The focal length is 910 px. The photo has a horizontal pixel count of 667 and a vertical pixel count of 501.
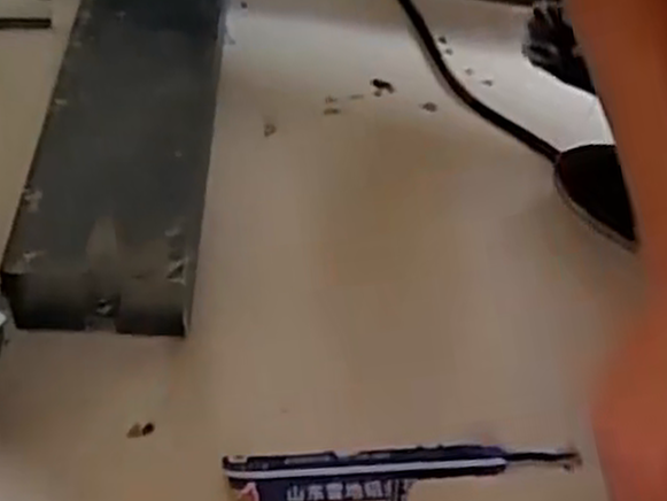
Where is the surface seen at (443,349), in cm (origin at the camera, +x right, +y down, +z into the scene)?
(7.2, 6.6, 60.9)

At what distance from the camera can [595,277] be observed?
602mm

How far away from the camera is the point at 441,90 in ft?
2.357

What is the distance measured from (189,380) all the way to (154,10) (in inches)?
11.59

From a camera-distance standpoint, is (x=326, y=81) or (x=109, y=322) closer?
(x=109, y=322)

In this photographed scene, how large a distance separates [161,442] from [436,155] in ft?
0.972

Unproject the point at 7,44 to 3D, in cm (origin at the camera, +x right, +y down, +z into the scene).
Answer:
(-25.6, -16.2, 70.3)

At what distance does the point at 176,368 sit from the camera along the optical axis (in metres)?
0.525

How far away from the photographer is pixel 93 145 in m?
0.553

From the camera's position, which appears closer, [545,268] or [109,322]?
[109,322]

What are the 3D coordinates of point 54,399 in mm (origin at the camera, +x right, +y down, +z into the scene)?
(-156, 83, 504)

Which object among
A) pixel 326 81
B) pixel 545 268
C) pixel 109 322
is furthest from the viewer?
pixel 326 81

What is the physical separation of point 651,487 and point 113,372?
1.002 feet

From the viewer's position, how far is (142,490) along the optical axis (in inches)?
18.78

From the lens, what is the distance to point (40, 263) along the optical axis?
0.491m

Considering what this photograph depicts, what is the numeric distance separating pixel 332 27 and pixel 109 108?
23.4 cm

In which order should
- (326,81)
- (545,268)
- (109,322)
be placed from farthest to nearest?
(326,81), (545,268), (109,322)

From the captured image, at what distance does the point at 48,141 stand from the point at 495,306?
11.99 inches

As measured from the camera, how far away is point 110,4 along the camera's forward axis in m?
0.665

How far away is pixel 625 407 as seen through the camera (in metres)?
0.351

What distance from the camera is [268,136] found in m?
0.668

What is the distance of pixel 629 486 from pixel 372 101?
42.6 cm
